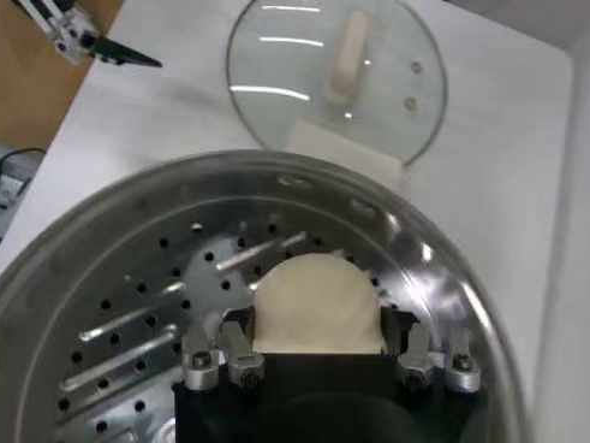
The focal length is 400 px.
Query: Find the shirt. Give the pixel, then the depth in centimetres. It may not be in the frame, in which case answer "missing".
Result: missing
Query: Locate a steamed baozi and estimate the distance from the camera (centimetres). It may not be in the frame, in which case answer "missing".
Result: (x=316, y=307), 23 cm
